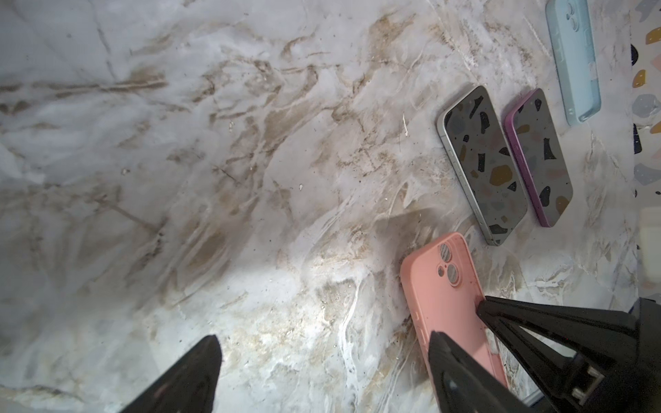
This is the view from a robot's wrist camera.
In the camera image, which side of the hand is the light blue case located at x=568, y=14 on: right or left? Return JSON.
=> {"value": "right"}
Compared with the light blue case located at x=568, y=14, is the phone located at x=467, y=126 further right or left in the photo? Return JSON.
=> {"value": "left"}
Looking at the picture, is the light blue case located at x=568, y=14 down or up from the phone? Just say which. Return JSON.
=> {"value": "up"}
